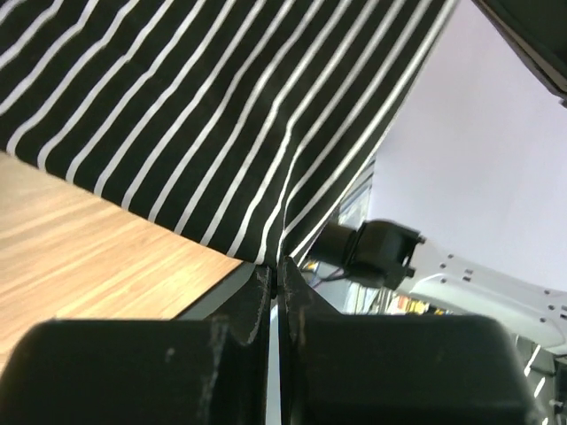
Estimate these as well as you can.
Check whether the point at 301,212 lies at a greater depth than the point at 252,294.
yes
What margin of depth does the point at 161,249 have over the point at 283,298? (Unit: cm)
17.5 centimeters
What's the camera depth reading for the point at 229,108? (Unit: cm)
15.3 centimeters
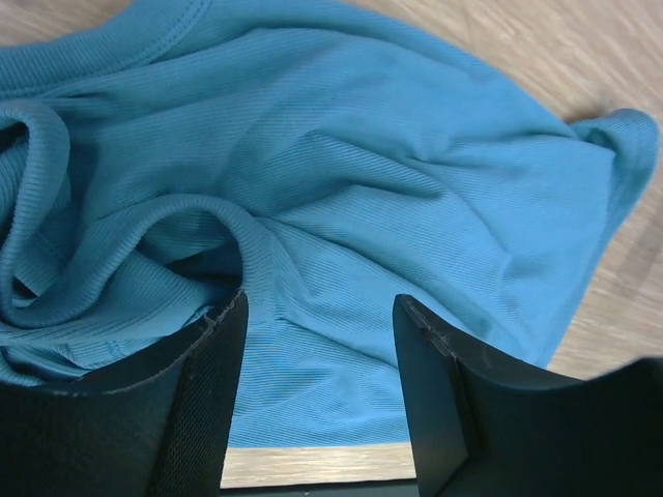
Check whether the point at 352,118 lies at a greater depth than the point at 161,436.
yes
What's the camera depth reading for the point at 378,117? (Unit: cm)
19.6 centimeters
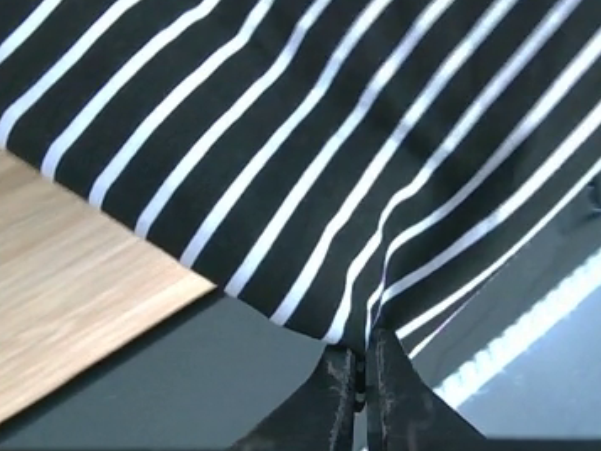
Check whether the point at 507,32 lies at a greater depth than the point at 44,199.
no
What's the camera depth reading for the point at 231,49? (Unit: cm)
15.1 centimeters
